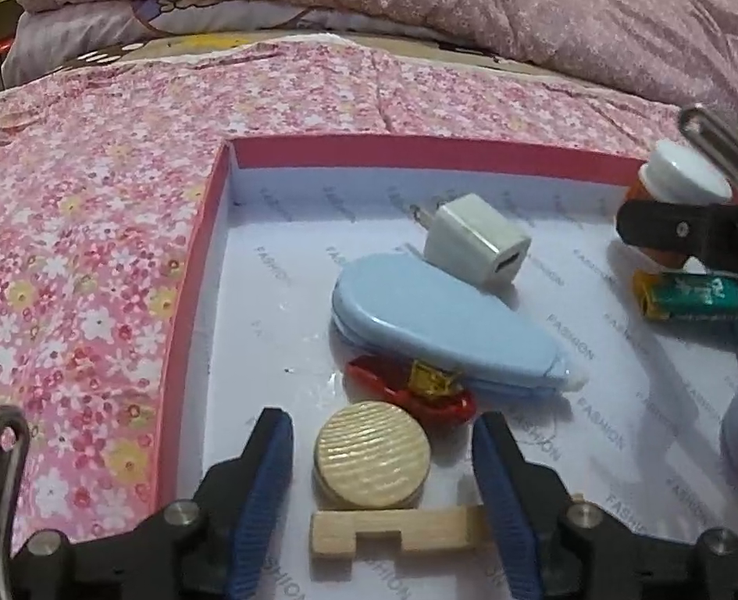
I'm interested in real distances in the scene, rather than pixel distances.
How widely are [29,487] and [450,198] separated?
0.195 metres

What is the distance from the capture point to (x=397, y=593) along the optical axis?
0.351ft

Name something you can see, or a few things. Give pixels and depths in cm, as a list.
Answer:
- floral sheet (7,274): 15.5 cm
- white USB charger (476,238): 15.7 cm
- pink-rimmed box (212,266): 15.7 cm
- light blue oval case (444,329): 13.8 cm
- round wooden disc (372,454): 12.0 cm
- red clip (404,398): 13.1 cm

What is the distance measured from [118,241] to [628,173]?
0.761ft

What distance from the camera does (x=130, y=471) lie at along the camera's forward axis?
0.393 feet

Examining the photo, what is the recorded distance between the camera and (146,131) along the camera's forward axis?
0.269 meters

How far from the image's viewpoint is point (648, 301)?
0.171 m

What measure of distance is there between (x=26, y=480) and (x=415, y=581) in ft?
0.384

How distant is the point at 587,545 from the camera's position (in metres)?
0.067

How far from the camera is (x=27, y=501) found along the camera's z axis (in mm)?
106

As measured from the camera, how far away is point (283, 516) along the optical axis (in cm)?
11.8

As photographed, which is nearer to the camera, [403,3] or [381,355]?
[381,355]

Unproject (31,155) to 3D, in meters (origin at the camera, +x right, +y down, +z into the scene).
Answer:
(-0.217, -0.092, 0.242)

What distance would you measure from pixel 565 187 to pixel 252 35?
50.5cm

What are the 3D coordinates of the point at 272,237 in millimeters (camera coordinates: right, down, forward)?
(-37, -24, 183)

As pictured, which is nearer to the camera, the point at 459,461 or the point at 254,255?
the point at 459,461

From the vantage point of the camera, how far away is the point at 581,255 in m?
0.196
